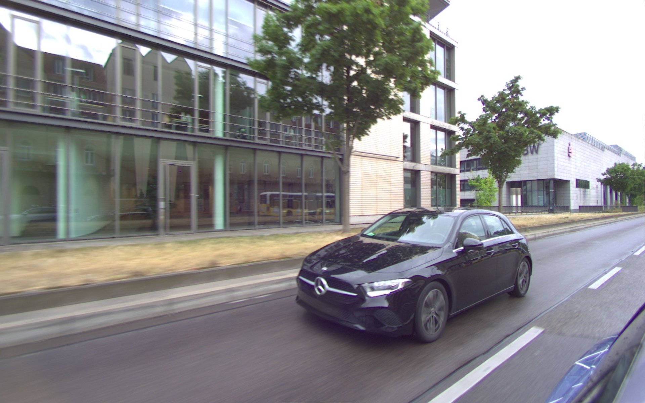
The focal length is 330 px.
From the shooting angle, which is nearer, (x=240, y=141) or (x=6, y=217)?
(x=6, y=217)

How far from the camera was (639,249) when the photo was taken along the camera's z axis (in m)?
10.5

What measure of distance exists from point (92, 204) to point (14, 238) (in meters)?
3.59

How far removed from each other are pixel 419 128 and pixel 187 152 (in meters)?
17.5

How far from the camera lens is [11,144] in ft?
38.5

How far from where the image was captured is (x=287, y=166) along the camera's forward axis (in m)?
20.8

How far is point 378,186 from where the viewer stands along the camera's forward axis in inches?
870

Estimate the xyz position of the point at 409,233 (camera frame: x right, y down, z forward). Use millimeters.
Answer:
(1587, 600, 5818)

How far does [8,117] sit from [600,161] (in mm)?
87343

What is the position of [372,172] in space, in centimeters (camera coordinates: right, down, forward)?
(354, -160, 2173)

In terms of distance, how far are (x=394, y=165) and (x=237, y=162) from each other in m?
10.9

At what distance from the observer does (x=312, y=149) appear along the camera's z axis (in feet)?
61.5

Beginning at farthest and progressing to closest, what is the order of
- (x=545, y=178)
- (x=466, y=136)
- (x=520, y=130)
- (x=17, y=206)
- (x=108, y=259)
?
1. (x=545, y=178)
2. (x=466, y=136)
3. (x=520, y=130)
4. (x=17, y=206)
5. (x=108, y=259)

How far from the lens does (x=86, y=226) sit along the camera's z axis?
13.7m

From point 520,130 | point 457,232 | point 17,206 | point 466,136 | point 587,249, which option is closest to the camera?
point 457,232

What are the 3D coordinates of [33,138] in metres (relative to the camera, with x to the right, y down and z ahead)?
(-10.36, -2.08, 12.13)

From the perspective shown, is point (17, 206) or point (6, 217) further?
point (17, 206)

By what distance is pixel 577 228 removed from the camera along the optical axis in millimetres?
18004

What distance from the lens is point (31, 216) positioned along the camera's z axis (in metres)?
14.1

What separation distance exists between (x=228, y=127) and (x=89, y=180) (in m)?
6.12

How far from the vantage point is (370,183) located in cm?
2157

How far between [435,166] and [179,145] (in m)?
19.7

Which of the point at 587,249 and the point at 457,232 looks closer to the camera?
the point at 457,232
